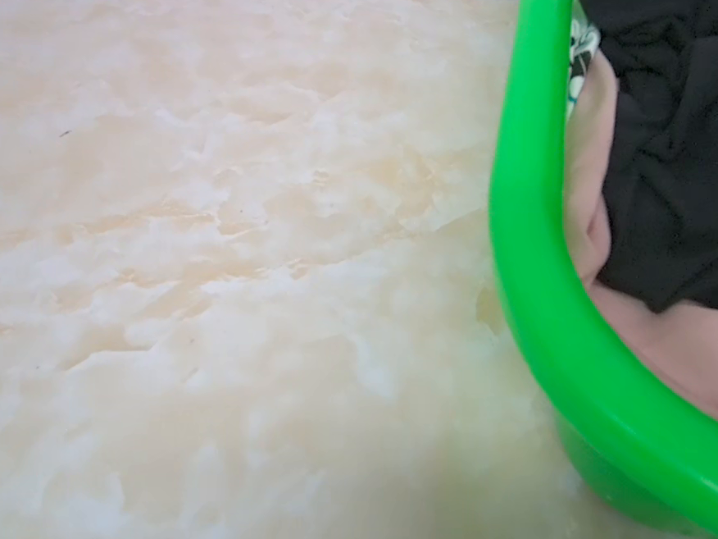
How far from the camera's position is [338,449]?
0.181 metres

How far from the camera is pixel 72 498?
7.03 inches

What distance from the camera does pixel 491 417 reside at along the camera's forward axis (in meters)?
0.182

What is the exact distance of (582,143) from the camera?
0.168 meters

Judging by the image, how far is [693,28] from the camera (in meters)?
0.171

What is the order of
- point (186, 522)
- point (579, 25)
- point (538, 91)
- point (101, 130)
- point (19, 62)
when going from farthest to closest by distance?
point (19, 62) → point (101, 130) → point (579, 25) → point (186, 522) → point (538, 91)

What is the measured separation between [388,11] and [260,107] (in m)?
0.117

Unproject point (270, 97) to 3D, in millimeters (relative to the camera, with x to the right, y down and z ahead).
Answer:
(-42, -83, 294)

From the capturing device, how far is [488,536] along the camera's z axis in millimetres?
161

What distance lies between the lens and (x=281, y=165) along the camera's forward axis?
10.35 inches

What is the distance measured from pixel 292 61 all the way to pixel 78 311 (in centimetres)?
16.6

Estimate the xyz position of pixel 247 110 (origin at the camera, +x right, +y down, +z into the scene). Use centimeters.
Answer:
(-5.3, -7.5, 28.8)

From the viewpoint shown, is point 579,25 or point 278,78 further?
point 278,78

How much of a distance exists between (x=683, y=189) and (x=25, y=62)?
0.321 meters

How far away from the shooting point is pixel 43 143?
27.7 centimetres

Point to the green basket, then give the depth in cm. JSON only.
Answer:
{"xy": [534, 243], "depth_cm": 10.2}

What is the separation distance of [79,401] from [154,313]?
0.115ft
